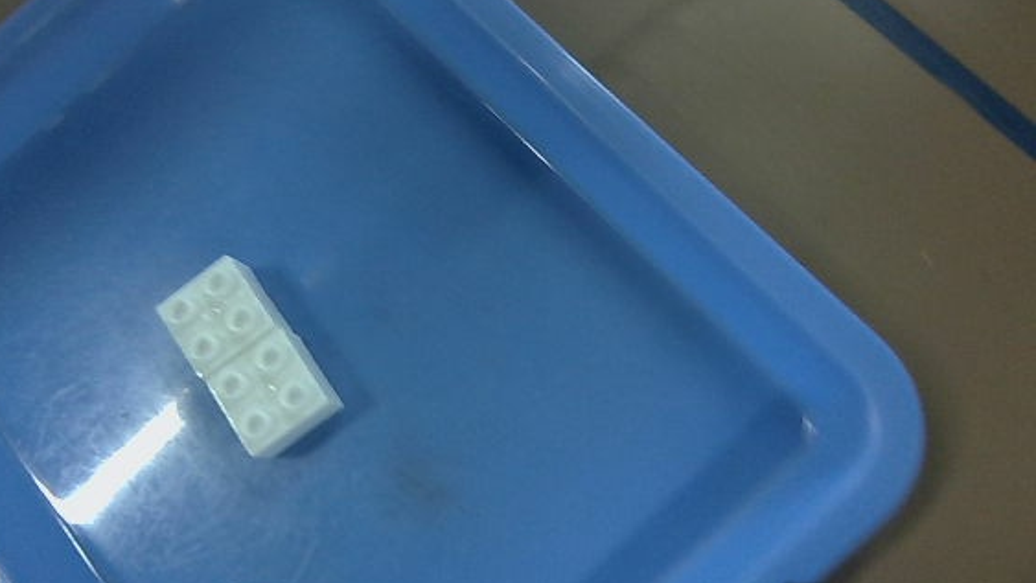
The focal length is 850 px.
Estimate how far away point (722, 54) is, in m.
0.312
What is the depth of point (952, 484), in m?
0.284
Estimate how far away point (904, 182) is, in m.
0.297
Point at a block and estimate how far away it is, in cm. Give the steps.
Position in the image: (256, 368)
Endpoints: (196, 278), (301, 436)
Apparent span = √((301 - 196)² + (436 - 278)²) = 190 px
Physical span ≈ 7.0 cm
Depth = focal length · physical span / apparent span = 850 · 7.0 / 190 = 31.3 cm
